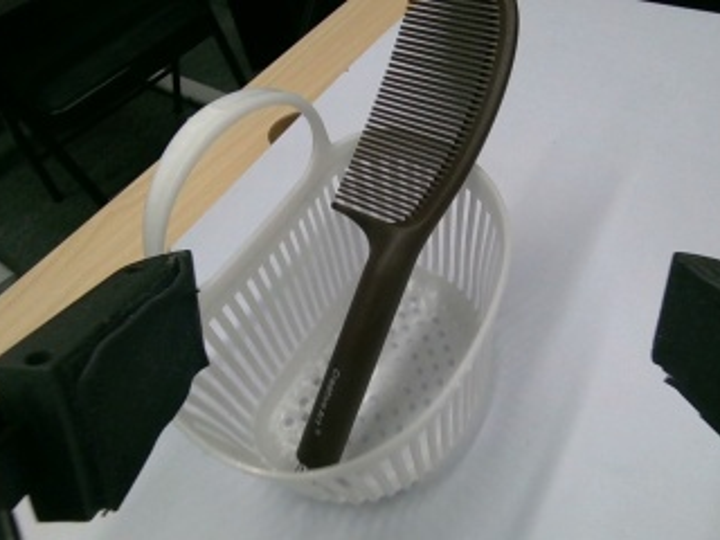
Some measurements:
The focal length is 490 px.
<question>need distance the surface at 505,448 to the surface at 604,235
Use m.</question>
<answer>Just about 0.139m.</answer>
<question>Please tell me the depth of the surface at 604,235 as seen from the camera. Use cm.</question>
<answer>The camera is 27.4cm from the surface at 604,235.</answer>
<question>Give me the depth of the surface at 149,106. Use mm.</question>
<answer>Somewhere near 1578mm.</answer>
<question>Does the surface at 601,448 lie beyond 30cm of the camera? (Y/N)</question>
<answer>N</answer>
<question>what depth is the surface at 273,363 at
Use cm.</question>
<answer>Somewhere near 22.2cm.</answer>
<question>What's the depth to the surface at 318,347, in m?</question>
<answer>Maybe 0.244m.</answer>
